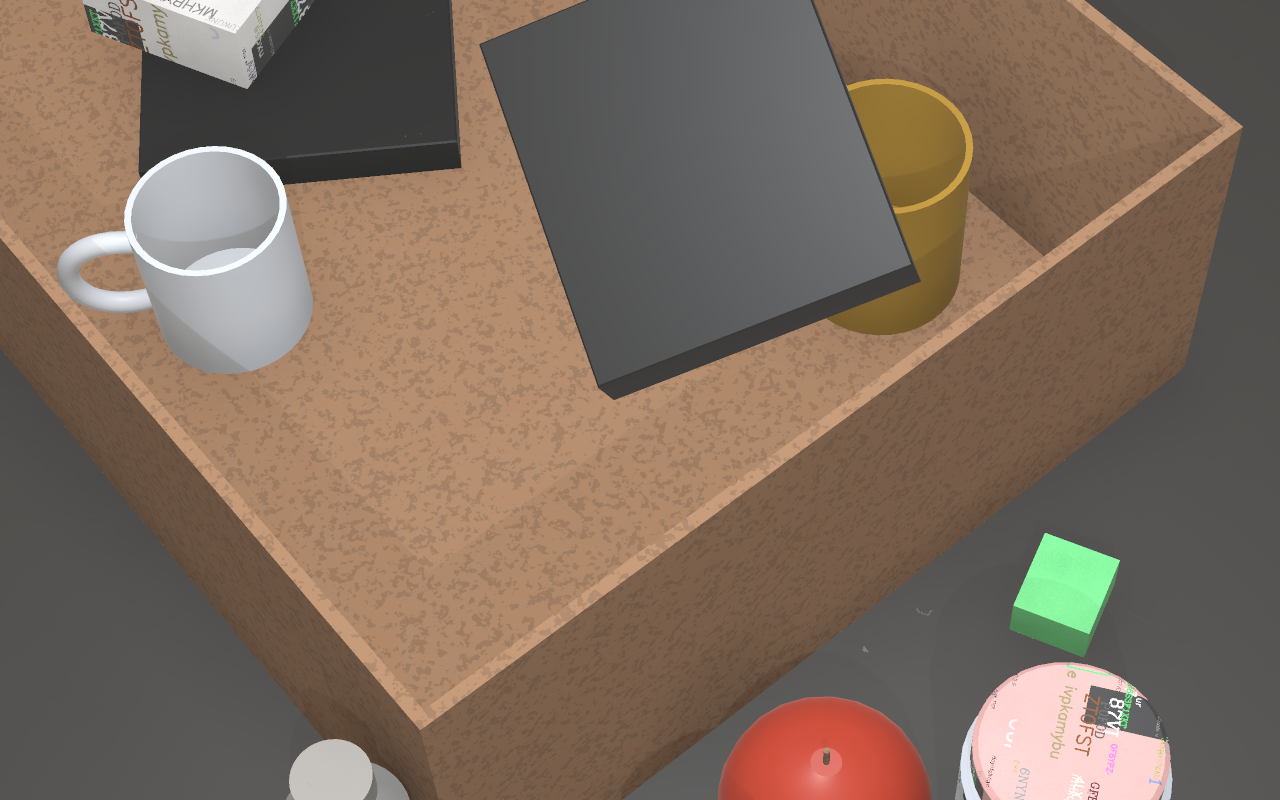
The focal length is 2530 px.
the box seen at (695, 177) z-depth - 105.4 centimetres.
pixel (519, 462) z-depth - 111.6 centimetres.
the mug seen at (207, 232) z-depth - 116.8 centimetres.
the block seen at (1064, 594) z-depth - 104.8 centimetres.
